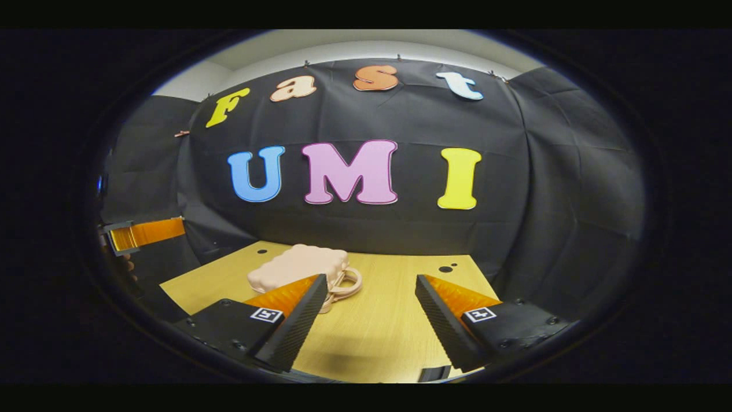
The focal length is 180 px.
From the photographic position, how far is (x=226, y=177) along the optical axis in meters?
0.626

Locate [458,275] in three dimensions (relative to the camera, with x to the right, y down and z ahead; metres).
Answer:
(0.331, 0.273, 0.513)

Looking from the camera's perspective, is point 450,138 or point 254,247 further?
point 254,247

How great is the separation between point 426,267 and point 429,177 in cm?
37.2

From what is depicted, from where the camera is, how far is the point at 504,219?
57.9 cm

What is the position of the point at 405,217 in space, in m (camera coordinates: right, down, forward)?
(0.147, 0.048, 0.637)

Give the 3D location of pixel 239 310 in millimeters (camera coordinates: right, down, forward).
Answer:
(-70, 62, 56)

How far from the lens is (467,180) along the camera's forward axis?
55.8 cm

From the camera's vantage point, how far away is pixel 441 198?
0.595 m

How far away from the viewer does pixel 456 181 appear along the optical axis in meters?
0.566

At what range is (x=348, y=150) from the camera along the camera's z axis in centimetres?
57.9

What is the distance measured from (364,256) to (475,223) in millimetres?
491

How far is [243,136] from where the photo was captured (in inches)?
23.54

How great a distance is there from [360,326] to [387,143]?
24.14 inches

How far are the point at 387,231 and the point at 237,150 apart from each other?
0.814 meters

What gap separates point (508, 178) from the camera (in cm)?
52.7

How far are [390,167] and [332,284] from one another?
0.449m

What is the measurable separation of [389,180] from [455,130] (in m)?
0.332

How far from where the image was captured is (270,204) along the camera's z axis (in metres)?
0.682
